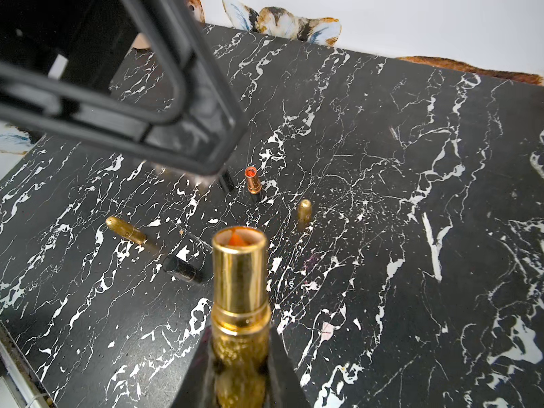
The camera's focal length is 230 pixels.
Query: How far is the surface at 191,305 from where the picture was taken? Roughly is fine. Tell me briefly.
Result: 29 cm from the camera.
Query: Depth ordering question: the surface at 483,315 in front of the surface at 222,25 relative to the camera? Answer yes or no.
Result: Yes
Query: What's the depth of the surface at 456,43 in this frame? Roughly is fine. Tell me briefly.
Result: 42 cm or so.
